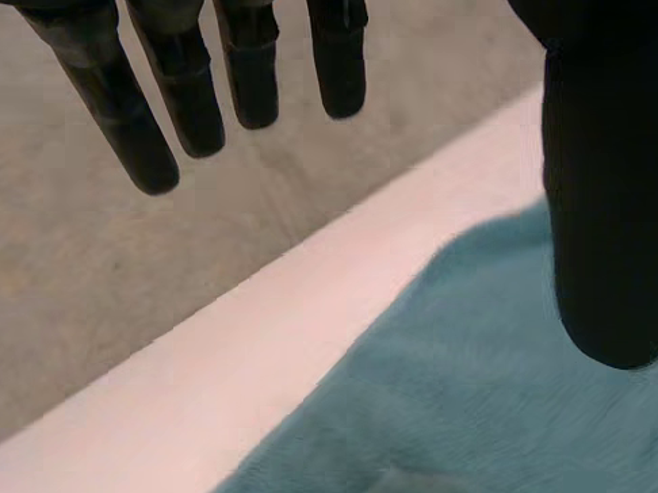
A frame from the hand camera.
Please report the distance between the lens and the spot at column 142, row 419.

~498 mm

At what distance from the camera does the spot at column 26, row 291 appear?

~593 mm

Who is nearer to the camera, the spot at column 248, row 249 or the spot at column 42, row 220?

the spot at column 42, row 220

